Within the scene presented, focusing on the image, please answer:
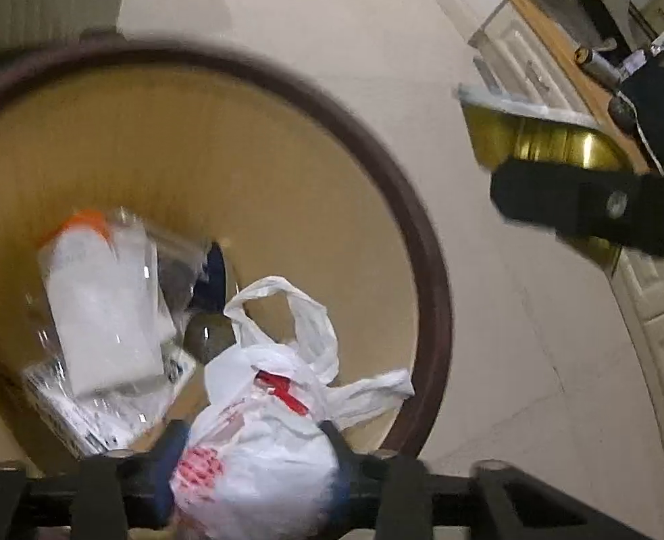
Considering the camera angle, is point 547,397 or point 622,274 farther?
point 622,274

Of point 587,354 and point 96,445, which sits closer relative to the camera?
point 96,445

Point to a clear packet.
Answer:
(104, 309)

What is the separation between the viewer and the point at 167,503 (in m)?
0.10

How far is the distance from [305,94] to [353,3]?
1221mm

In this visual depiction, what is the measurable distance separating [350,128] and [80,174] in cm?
15.6

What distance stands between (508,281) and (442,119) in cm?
42.8

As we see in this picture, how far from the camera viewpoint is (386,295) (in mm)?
265

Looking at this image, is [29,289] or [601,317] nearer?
[29,289]

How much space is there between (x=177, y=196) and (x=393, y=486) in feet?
0.92

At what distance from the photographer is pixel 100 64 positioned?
0.717ft

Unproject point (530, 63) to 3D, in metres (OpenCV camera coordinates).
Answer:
(0.603, -0.612, 1.326)

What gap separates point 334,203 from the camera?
0.951ft

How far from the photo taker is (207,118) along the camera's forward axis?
0.28 m

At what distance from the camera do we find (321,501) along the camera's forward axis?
105mm

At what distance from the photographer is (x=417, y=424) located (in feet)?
0.66

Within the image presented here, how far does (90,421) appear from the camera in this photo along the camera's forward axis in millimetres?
241

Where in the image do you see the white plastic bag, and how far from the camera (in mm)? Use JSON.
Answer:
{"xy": [252, 471], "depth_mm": 105}

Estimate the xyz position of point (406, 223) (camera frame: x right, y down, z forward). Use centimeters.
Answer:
(3.9, -2.4, 25.6)
